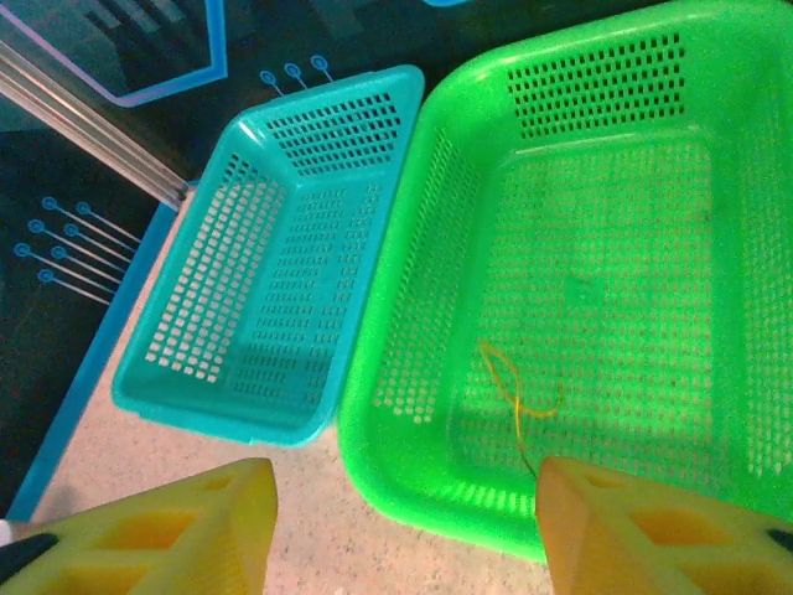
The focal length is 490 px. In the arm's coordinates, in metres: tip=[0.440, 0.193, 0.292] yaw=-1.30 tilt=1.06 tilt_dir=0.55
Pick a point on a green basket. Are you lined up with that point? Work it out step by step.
Green basket: at (408, 409)
Going straight down, the gripper lands at: (599, 556)
Gap right in the image ≈ -0.110 m
Gap up in the image ≈ 0.099 m
Image right, in the arm's axes = (cos(yaw), sin(yaw)) = (cos(-1.30), sin(-1.30)) = (0.267, -0.964)
Image up, in the arm's axes = (-sin(yaw), cos(yaw)) = (0.964, 0.267)
Move = gap right · image right + gap up · image up = -0.110 · (0.267, -0.964) + 0.099 · (0.964, 0.267) = (0.066, 0.132) m
New position = tip + move = (0.440, 0.193) + (0.066, 0.132) = (0.506, 0.325) m
Distance to move = √(0.066² + 0.132²) = 0.148 m
Lined up (within 0.02 m)? 0.148 ≥ 0.02, so no
